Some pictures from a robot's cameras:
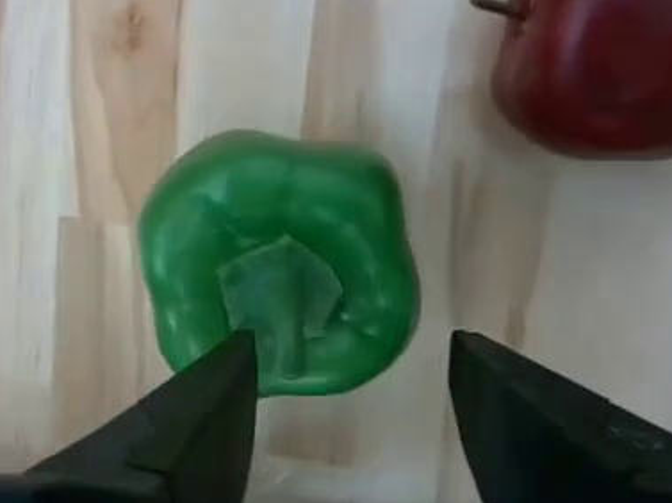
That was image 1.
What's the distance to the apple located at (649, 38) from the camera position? About 13.4 centimeters.
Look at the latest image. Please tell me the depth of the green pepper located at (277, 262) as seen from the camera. About 13.6 centimeters.
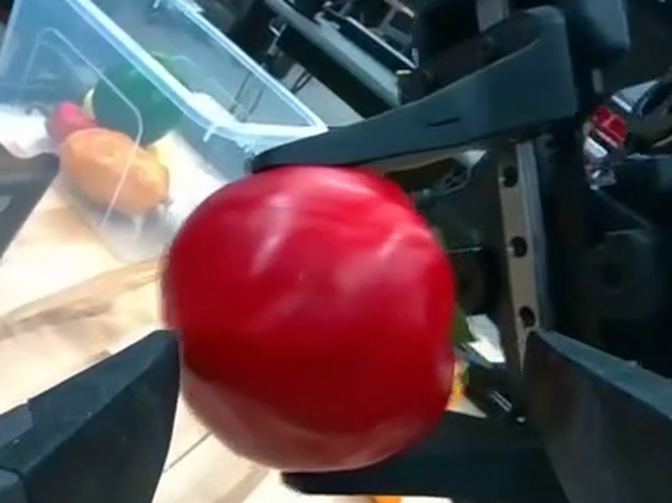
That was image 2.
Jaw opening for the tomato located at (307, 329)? About 5.6 centimeters.
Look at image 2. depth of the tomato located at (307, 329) About 10.0 centimeters.
